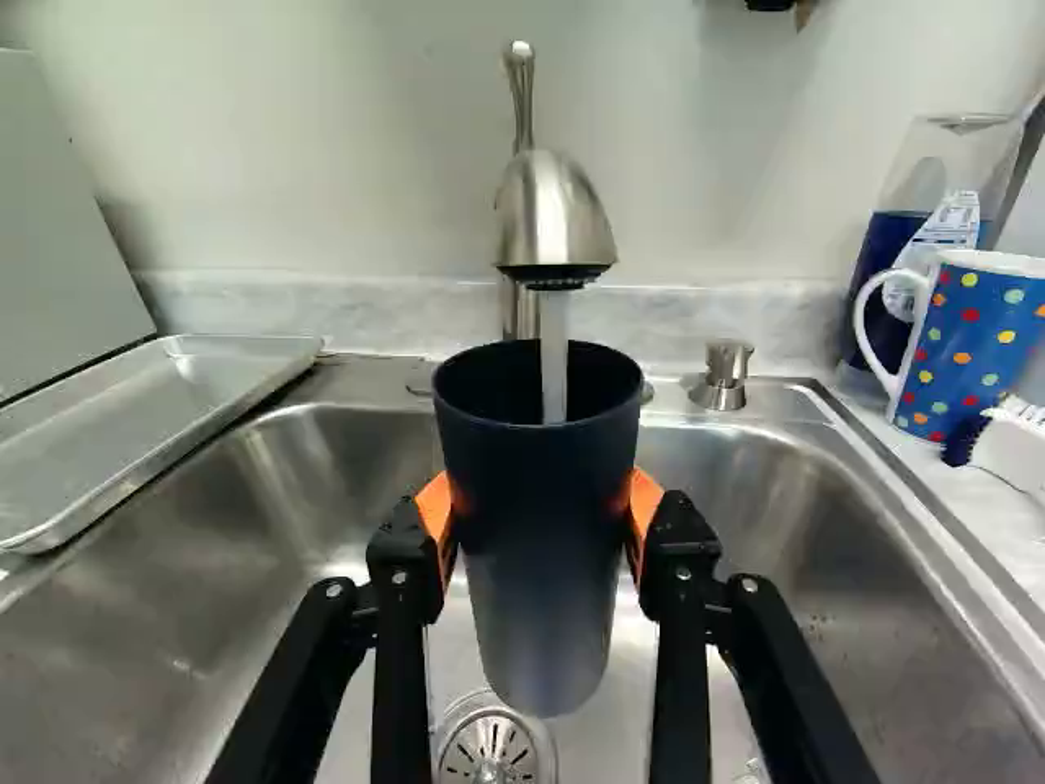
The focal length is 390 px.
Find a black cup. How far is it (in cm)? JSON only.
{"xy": [539, 490], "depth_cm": 12.1}
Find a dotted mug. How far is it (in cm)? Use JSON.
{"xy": [977, 298], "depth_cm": 26.9}
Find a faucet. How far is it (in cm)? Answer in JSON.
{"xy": [557, 245], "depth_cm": 14.7}
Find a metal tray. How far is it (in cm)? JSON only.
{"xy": [95, 433], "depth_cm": 36.1}
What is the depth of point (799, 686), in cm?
9.1
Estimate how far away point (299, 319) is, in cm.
49.8
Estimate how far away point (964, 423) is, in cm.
29.9
